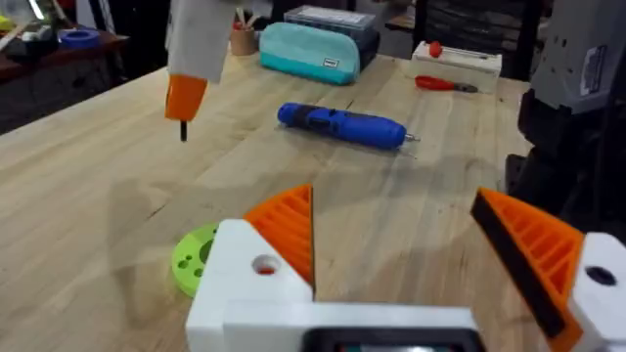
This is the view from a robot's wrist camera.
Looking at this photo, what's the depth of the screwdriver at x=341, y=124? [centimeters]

55.2cm

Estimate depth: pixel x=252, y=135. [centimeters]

57.2cm

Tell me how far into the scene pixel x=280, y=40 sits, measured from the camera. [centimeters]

77.8cm

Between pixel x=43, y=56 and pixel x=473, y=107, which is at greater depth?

pixel x=43, y=56

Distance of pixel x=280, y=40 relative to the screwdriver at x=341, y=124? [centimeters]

33.5cm

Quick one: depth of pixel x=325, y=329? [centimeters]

8.6cm

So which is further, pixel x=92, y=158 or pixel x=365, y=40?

pixel x=365, y=40

